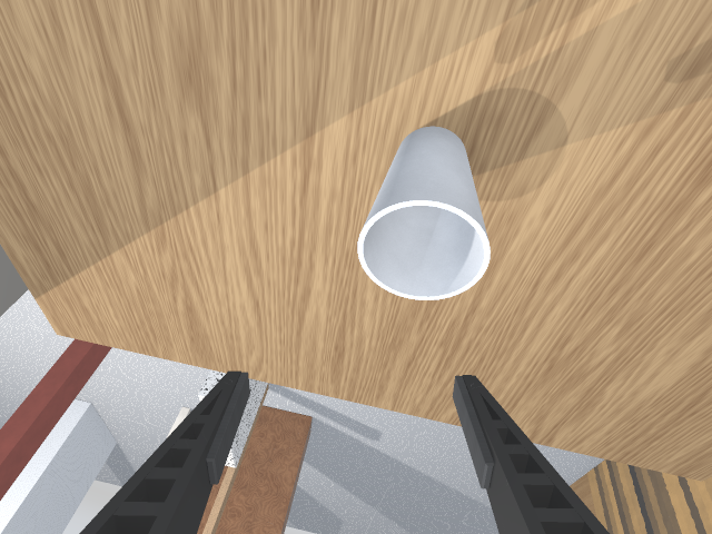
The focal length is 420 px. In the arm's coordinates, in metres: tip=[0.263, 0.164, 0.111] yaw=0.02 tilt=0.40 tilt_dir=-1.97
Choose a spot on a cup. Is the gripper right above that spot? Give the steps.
Cup: pixel (426, 235)
Going straight down, the gripper lands at: (388, 206)
Gap right in the image ≈ 0.023 m
Gap up in the image ≈ -0.053 m
Image right, in the arm's axes = (cos(yaw), sin(yaw)) = (cos(0.02), sin(0.02)) = (1.000, 0.020)
Image up, in the arm's axes = (-sin(yaw), cos(yaw)) = (-0.020, 1.000)
Move = gap right * image right + gap up * image up = 0.023 * (1.000, 0.020) + (-0.053) * (-0.020, 1.000) = (0.024, -0.053) m
New position = tip + move = (0.263, 0.164) + (0.024, -0.053) = (0.287, 0.111) m
Distance to move = sqrt(0.024^2 + (-0.053)^2) = 0.058 m
Lined up (within 0.02 m)? 0.058 >= 0.02, so no
